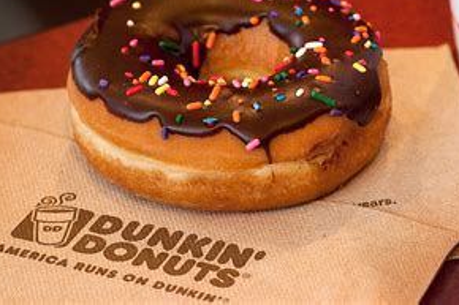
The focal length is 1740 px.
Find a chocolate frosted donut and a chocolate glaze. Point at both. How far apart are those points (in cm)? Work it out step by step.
Chocolate frosted donut: pixel (230, 90), depth ≈ 49.2 cm
Chocolate glaze: pixel (227, 16), depth ≈ 52.9 cm
Difference in the image plane ≈ 2.2 cm
Depth difference = 52.9 − 49.2 = 3.7 cm
Distance = √(difference in the image plane² + depth difference²) = √(2.2² + 3.7²) = 4.3 cm
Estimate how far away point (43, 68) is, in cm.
57.5
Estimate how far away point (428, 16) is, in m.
0.596
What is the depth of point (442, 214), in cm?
49.5
